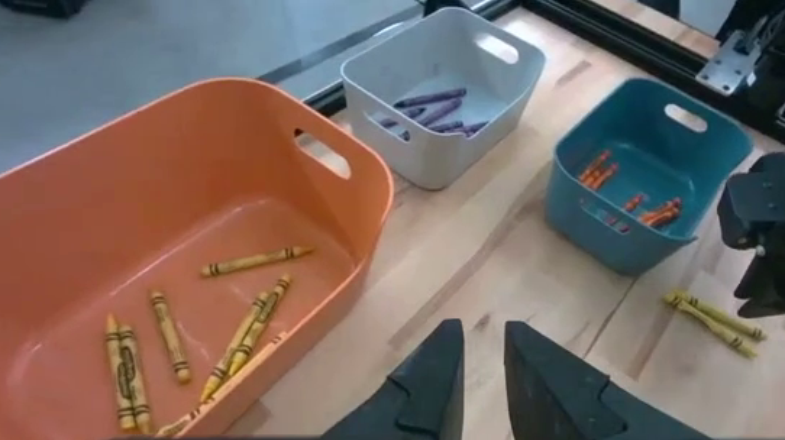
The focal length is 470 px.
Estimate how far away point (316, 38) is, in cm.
204.4
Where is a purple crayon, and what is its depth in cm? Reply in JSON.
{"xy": [433, 97], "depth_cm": 55.0}
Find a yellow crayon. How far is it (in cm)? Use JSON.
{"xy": [160, 304], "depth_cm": 36.1}
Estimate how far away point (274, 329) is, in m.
0.367
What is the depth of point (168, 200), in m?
0.369
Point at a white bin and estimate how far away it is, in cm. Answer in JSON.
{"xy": [454, 52], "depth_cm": 56.3}
